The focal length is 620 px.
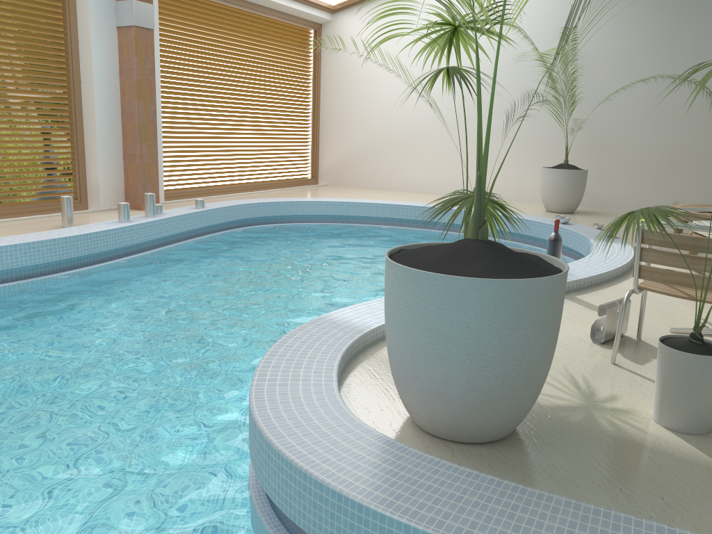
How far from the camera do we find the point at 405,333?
213 cm

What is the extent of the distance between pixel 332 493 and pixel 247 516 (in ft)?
1.82

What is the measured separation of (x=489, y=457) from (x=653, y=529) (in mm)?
592

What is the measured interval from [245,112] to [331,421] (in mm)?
8982

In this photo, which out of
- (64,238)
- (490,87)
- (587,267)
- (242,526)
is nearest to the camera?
(242,526)

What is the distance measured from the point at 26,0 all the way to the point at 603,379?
717 centimetres

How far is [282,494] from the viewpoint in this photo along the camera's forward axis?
1.98 m

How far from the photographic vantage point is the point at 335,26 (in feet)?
37.7

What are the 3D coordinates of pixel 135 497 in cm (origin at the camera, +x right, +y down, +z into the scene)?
(-81, 85, 227)

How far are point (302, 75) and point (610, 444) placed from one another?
418 inches

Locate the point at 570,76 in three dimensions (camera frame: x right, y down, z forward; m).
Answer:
(3.15, -2.79, 9.05)

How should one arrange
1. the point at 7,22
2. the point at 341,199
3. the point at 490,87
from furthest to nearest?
the point at 490,87 → the point at 341,199 → the point at 7,22

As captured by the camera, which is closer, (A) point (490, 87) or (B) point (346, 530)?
(B) point (346, 530)

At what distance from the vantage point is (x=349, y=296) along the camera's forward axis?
16.7 ft

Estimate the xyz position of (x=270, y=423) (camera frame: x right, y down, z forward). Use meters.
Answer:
(-0.30, 0.55, 2.15)

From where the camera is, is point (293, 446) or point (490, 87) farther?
point (490, 87)

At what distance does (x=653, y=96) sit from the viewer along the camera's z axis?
9.18 metres

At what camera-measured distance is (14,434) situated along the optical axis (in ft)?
8.82

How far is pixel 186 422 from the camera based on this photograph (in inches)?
112

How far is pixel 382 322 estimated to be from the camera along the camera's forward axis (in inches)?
131

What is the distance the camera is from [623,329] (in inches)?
137

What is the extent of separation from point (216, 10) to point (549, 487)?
9.35 metres

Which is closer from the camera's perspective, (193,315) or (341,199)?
(193,315)
